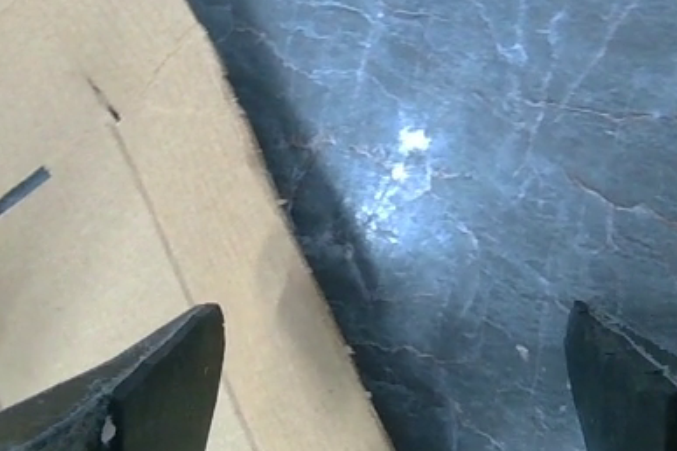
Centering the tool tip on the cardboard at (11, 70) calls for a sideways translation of twelve centimetres left.
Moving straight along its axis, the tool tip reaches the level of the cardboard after nine centimetres.
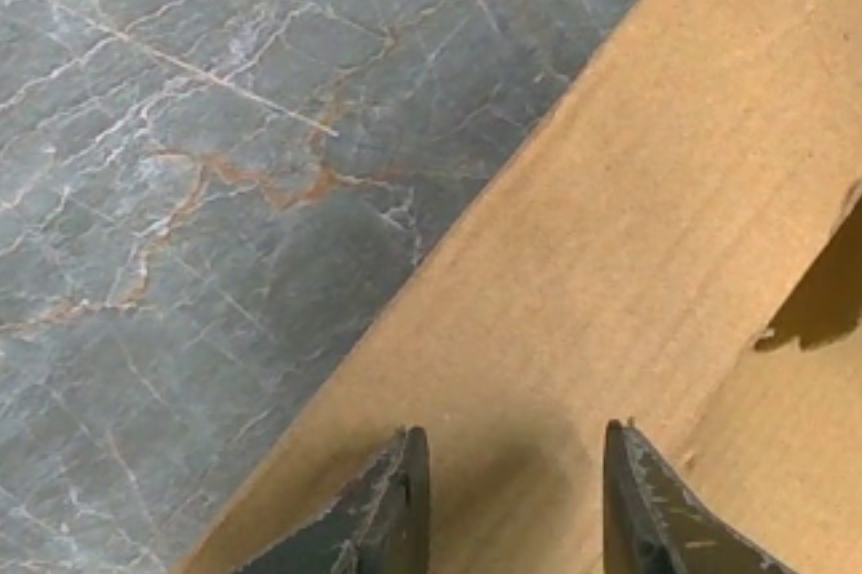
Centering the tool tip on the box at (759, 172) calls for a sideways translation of four centimetres right.
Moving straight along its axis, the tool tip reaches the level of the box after five centimetres.
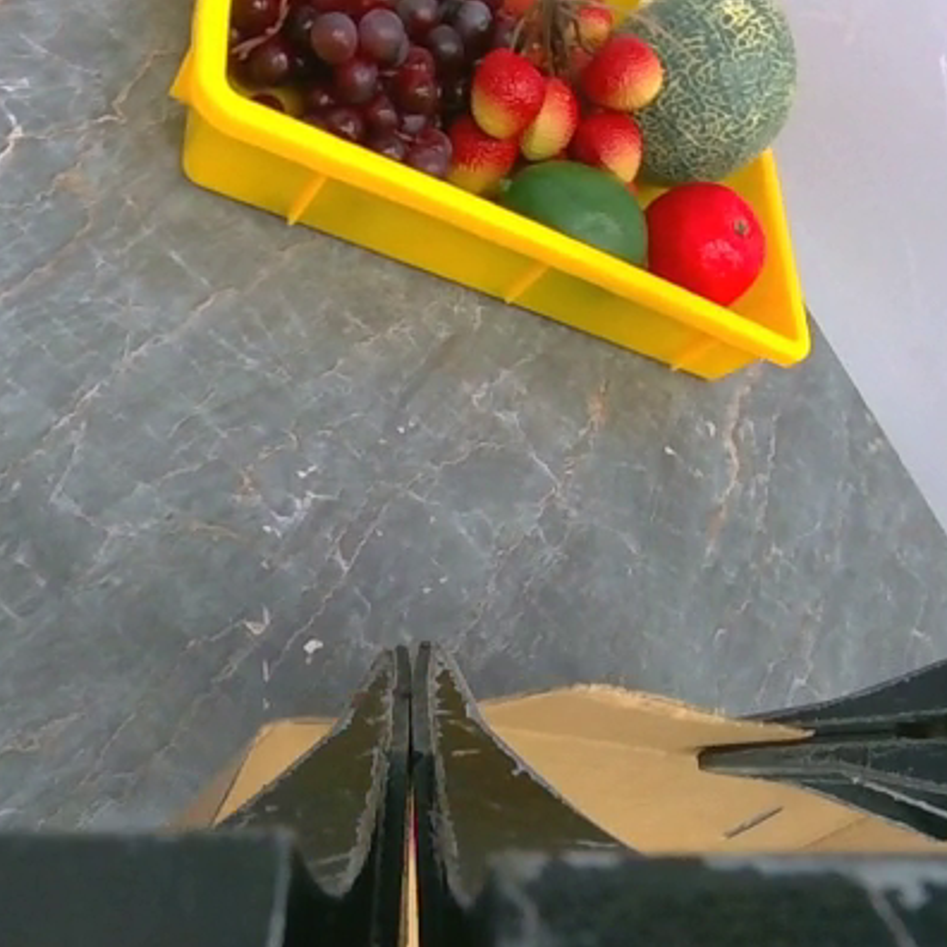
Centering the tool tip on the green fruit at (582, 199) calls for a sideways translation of eight centimetres right.
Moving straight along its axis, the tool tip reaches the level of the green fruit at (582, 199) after thirty-six centimetres.
